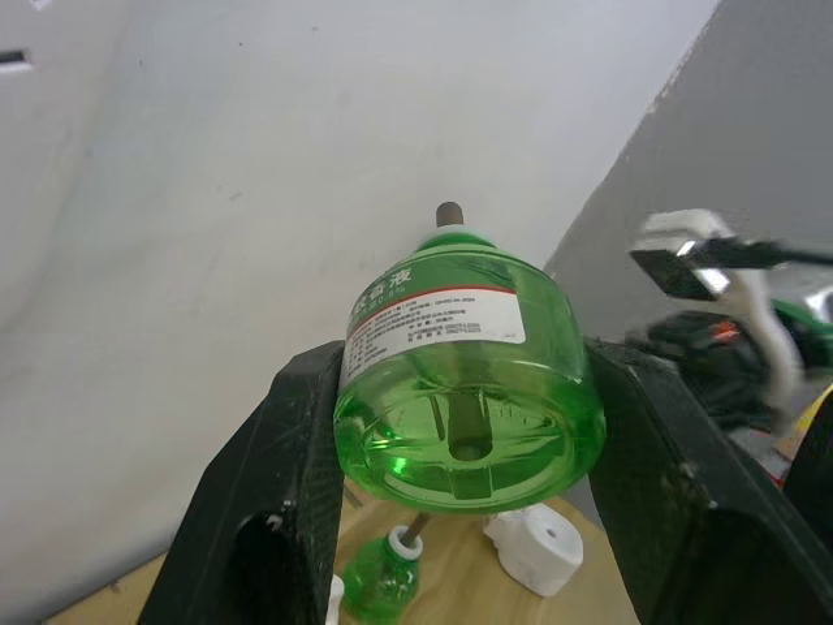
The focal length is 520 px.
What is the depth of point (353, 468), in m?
0.08
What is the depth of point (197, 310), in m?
0.21
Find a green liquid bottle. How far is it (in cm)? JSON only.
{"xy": [469, 376], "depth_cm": 7.2}
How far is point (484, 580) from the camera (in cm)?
37.9
